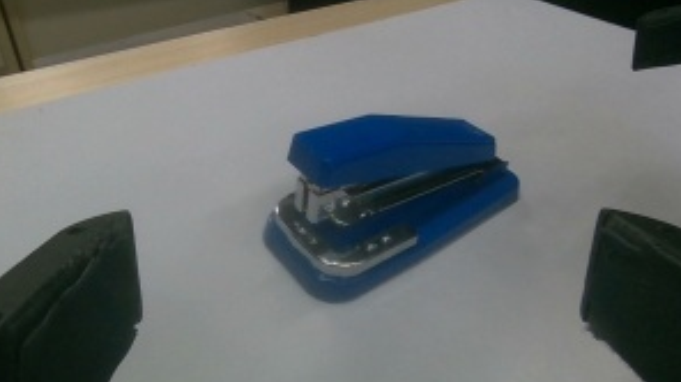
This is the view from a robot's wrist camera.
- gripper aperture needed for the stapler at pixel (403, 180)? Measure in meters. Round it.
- ~0.07 m
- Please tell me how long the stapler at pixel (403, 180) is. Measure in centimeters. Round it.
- ~12 cm
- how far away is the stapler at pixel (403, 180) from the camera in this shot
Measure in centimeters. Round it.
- ~23 cm
